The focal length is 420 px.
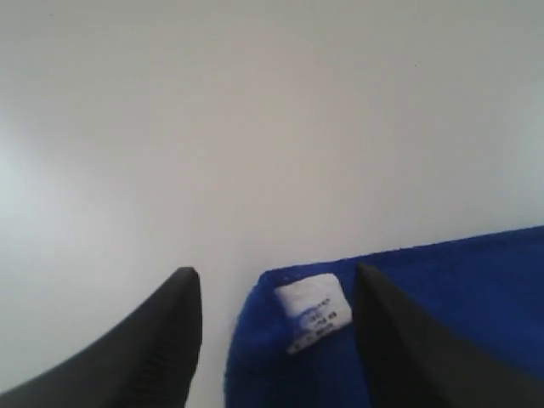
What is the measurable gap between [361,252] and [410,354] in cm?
9.5

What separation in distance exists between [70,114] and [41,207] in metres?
0.055

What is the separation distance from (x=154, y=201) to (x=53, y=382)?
0.129m

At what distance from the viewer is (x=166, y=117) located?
0.215 m

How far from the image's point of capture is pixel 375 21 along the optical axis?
239 millimetres

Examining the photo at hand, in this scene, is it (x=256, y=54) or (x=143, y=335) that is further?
(x=256, y=54)

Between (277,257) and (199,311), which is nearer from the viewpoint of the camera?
(199,311)

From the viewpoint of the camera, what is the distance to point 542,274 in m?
0.159

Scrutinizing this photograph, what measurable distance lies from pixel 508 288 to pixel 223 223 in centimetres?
11.4

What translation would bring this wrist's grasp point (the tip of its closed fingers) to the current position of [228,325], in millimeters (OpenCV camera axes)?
(-18, 21, 39)

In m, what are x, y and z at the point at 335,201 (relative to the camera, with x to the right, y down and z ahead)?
(0.028, 0.007, 0.182)

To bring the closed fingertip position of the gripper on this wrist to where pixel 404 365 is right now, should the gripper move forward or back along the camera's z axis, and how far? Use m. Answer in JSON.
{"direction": "back", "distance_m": 0.040}

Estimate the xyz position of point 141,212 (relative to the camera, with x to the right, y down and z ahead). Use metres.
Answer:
(-0.058, 0.012, 0.188)

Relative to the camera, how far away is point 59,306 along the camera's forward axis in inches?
6.67

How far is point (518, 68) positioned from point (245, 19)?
150 mm

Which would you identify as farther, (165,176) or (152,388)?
(165,176)

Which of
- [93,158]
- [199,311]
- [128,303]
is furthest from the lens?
[93,158]

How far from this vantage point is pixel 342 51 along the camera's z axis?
22.8 centimetres

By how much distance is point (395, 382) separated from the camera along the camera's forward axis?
0.278 feet

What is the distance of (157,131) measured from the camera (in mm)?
211

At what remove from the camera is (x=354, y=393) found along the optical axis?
0.142 metres

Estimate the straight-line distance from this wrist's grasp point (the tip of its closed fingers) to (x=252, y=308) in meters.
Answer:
0.044

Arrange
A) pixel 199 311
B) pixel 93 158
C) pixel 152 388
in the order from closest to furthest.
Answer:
pixel 152 388
pixel 199 311
pixel 93 158

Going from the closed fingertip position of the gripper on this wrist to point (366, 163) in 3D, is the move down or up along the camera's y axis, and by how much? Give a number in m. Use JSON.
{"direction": "up", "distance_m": 0.042}

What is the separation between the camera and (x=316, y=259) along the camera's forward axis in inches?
6.68

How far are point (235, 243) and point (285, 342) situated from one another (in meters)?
0.046

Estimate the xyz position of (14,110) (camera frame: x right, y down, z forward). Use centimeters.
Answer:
(-13.6, -4.0, 22.5)
